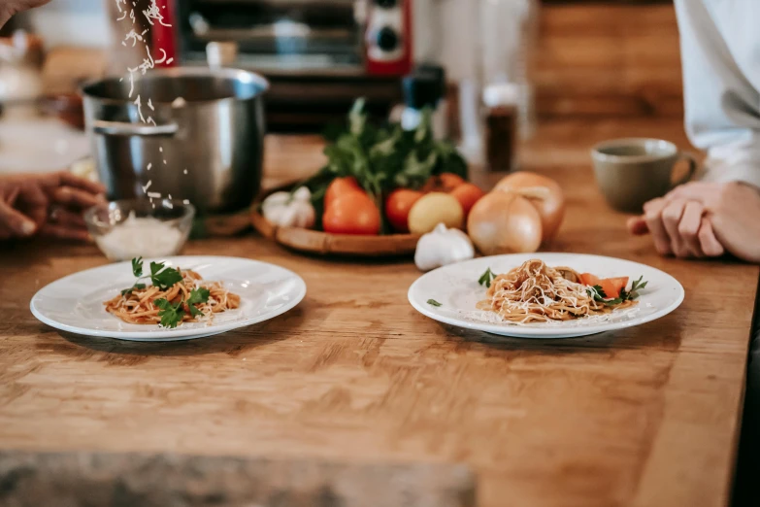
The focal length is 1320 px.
Looking at this photo, what's the depth of the spaghetti pasta at pixel (x=546, y=294)? Round it. Reply in plain English.
Answer:
About 1.3 m from the camera.
Out of the white plate at pixel (x=471, y=292) and the fresh herb bunch at pixel (x=383, y=157), which one is the farther away? Reply in plain English.
Answer:
The fresh herb bunch lies farther out.
Determine whether the stainless steel pot at pixel (x=180, y=136) is positioned farther from the camera than the surface at (x=648, y=417).
Answer:
yes
Depth reading at the small glass bowl at pixel (x=140, y=227)? Round it. Reply in plain English.
Answer:
The camera is 1.5 m from the small glass bowl at pixel (x=140, y=227).
Depth check: which is nearer the camera, the wooden bowl at pixel (x=330, y=239) or the surface at (x=537, y=333)? Reply in plain English.
Answer:
Pretty sure it's the surface at (x=537, y=333).
The surface at (x=181, y=390) further away than the surface at (x=643, y=148)?
Answer:
no
